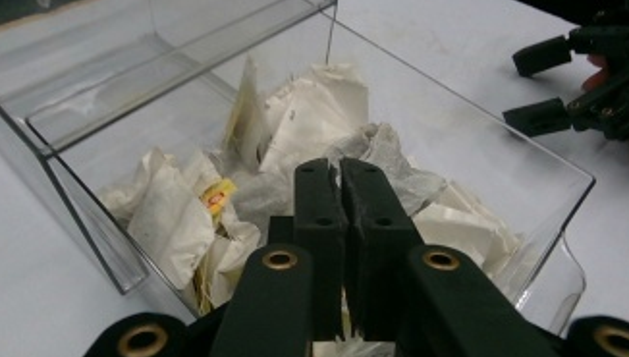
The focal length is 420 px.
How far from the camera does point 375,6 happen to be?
0.429 m

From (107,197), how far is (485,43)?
1.191 ft

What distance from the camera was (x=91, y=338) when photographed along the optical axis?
0.201m

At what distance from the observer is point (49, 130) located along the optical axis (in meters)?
0.137

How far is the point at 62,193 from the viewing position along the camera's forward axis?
144 millimetres

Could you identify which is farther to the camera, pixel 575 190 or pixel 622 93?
pixel 622 93

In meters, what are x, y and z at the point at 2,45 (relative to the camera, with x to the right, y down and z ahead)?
(-0.211, -0.090, 0.269)

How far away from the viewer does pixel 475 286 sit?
0.218 feet

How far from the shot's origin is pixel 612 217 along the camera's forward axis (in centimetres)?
28.5

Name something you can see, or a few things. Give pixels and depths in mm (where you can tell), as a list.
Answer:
- tea bags (309, 116): 208 mm
- box wall (174, 45)

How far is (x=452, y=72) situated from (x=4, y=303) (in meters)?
0.360

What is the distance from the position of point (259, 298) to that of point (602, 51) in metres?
0.371

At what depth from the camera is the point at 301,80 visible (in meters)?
0.217

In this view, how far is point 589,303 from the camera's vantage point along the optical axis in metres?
0.244

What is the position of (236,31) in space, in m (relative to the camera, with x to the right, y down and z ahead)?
(-0.036, -0.067, 0.188)

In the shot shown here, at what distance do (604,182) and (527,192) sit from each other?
159 millimetres

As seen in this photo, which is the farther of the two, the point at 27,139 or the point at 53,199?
the point at 53,199
